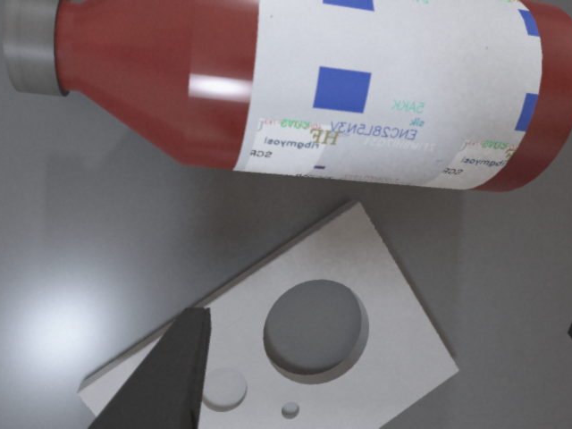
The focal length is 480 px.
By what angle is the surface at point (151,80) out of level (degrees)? 37
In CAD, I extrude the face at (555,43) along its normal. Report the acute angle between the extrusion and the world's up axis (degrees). 22
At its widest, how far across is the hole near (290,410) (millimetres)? 8
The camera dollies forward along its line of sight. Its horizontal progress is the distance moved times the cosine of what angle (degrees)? 74
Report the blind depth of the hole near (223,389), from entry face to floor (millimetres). 3
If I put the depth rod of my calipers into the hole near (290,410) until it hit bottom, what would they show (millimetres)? 4
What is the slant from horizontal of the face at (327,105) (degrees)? 19
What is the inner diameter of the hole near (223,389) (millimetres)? 20
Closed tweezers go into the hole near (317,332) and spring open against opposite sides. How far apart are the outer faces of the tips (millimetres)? 46
